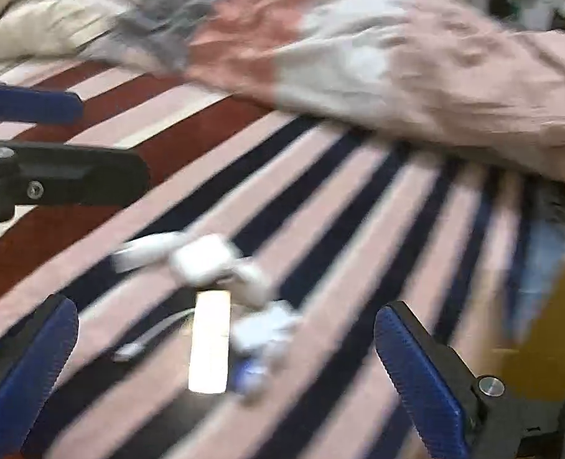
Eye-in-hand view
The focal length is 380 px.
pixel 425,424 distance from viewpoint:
0.083m
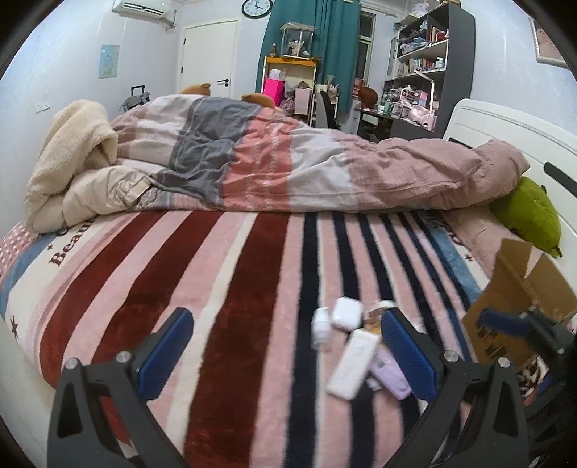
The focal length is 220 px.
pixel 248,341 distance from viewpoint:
0.249m
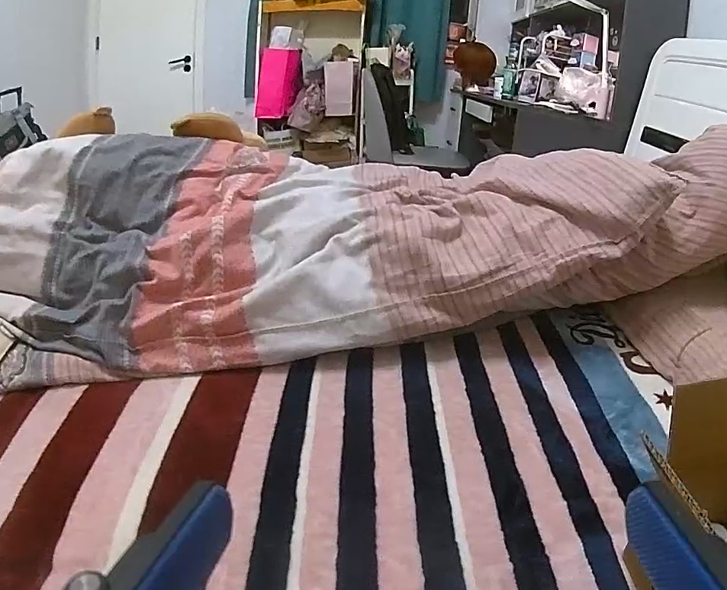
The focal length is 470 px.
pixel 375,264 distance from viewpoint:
0.578m
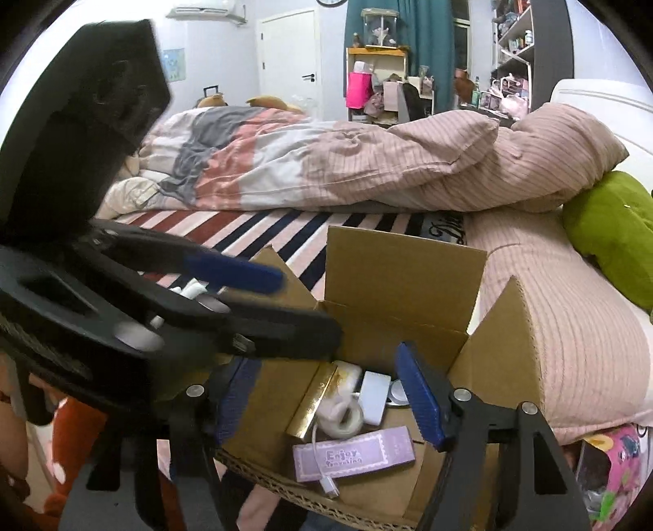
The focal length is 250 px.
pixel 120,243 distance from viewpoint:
0.092m
